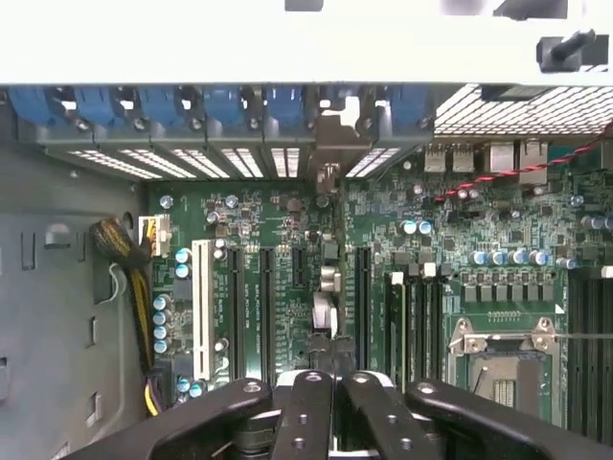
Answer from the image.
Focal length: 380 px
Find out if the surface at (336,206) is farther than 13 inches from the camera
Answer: nope
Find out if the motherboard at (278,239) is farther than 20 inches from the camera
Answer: nope
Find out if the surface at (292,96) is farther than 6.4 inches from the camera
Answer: nope
